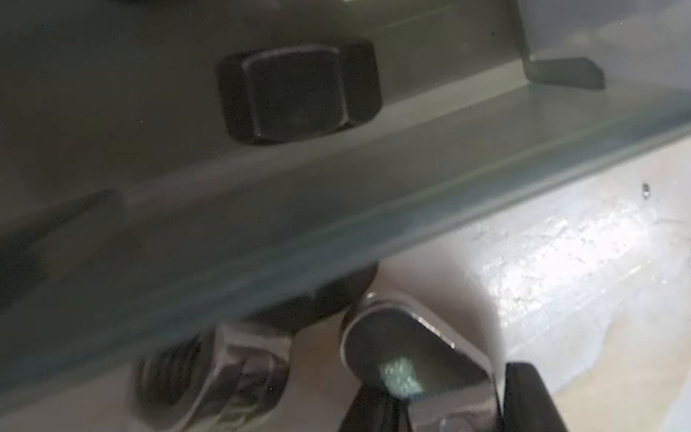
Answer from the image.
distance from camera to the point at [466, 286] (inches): 3.9
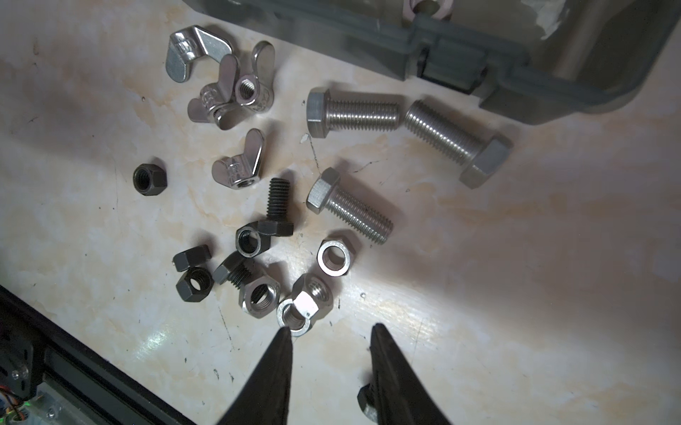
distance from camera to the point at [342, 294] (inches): 6.2
